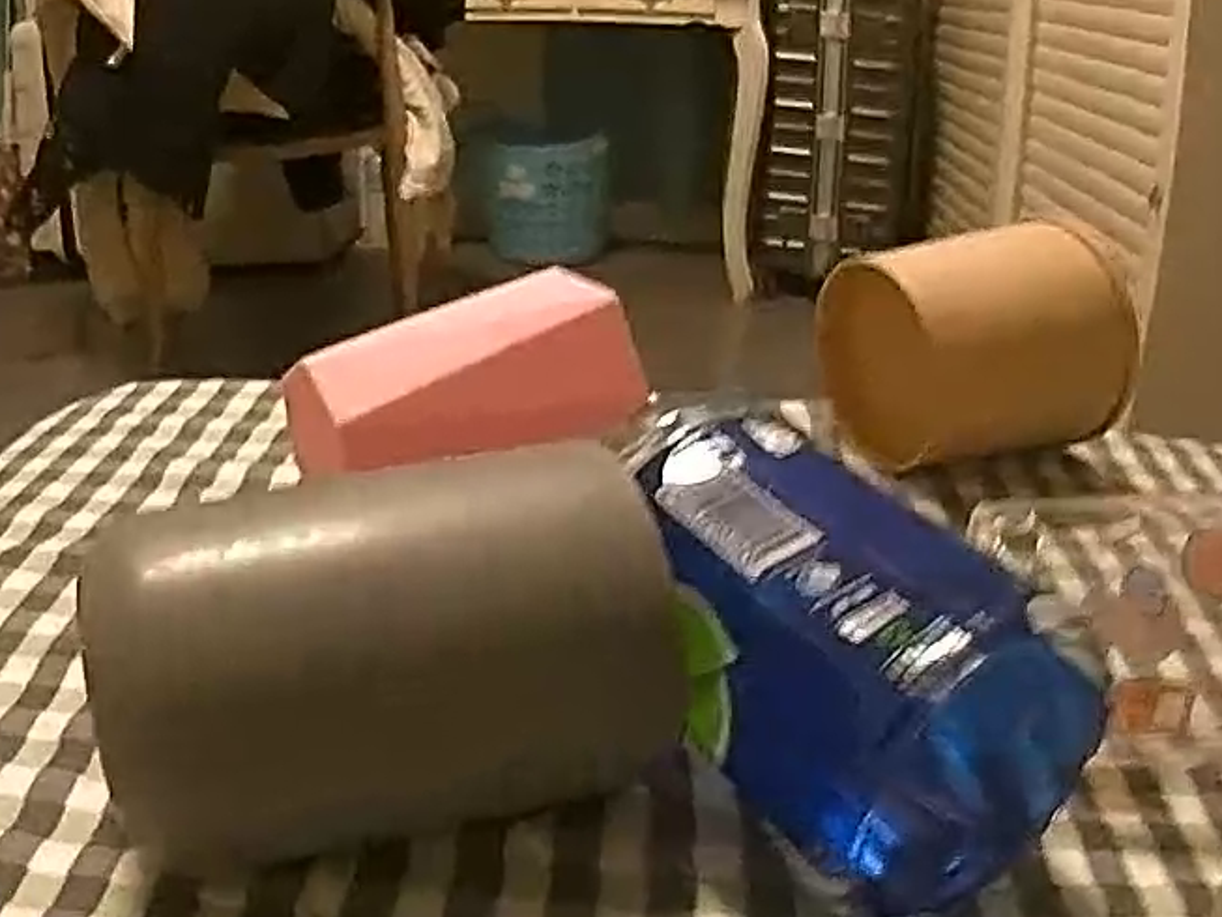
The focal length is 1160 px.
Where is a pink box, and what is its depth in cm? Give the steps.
Position in the image: (536, 358)
Edges: (282, 396), (634, 342)
Size in pixels = √((634 - 282)² + (396 - 342)²) = 356 px
Real size ≈ 10.5 cm
Distance = focal length · real size / size in pixels = 1160 · 10.5 / 356 = 34.2 cm
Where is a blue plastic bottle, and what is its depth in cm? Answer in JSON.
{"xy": [878, 695], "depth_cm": 17.4}
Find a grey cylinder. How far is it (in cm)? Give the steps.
Position in the image: (421, 644)
Edges: (90, 709), (672, 597)
Size in pixels = √((672 - 90)² + (709 - 597)²) = 593 px
Real size ≈ 10.2 cm
Distance = focal length · real size / size in pixels = 1160 · 10.2 / 593 = 20.0 cm
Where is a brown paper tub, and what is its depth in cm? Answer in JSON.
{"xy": [992, 341], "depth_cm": 33.7}
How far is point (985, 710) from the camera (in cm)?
17.2
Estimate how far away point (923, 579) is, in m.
0.185
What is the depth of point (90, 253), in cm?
188.2
